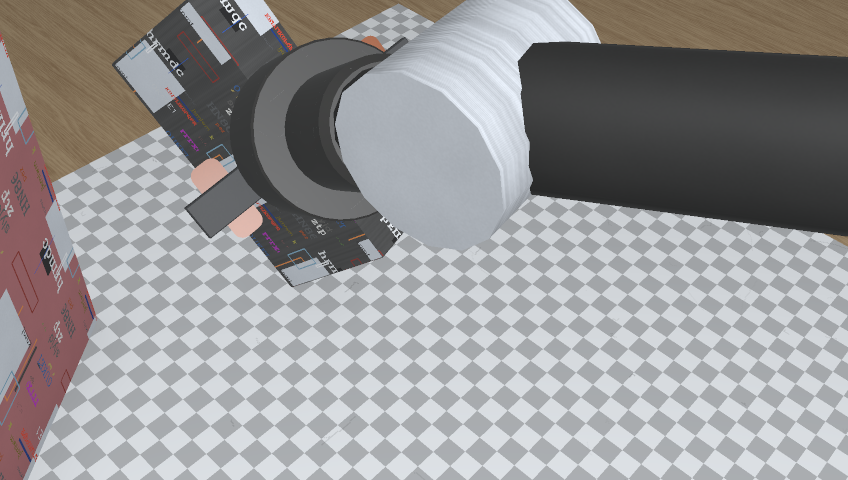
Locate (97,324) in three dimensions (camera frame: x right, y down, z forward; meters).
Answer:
(-0.195, 0.050, 0.529)

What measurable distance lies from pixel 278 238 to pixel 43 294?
12.7 cm

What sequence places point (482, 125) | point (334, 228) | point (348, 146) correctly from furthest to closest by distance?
point (334, 228)
point (348, 146)
point (482, 125)

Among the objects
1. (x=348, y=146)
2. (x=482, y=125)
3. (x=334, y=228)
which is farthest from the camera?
(x=334, y=228)

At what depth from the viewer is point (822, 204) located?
7.62 inches

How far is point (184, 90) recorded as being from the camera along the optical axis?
46.7cm

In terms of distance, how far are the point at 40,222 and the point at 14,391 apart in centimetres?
8.4

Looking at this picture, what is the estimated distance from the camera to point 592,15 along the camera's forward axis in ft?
8.213

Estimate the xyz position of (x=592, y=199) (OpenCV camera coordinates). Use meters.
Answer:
(0.043, -0.010, 0.226)

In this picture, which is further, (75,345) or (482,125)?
(75,345)

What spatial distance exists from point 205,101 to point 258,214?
0.094 meters

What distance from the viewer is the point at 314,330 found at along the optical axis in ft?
1.752

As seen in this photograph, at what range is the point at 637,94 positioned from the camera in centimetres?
20.6

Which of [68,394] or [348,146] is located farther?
[68,394]

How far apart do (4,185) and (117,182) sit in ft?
0.701

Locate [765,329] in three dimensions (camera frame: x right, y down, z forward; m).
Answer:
(0.213, 0.056, 0.552)

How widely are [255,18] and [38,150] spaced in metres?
0.125

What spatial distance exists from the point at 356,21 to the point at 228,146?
6.631 feet

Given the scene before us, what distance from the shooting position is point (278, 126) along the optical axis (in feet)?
1.147

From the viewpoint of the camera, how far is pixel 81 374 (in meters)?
0.504

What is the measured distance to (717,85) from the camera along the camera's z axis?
20.0 cm

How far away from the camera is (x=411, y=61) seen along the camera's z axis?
0.706 ft
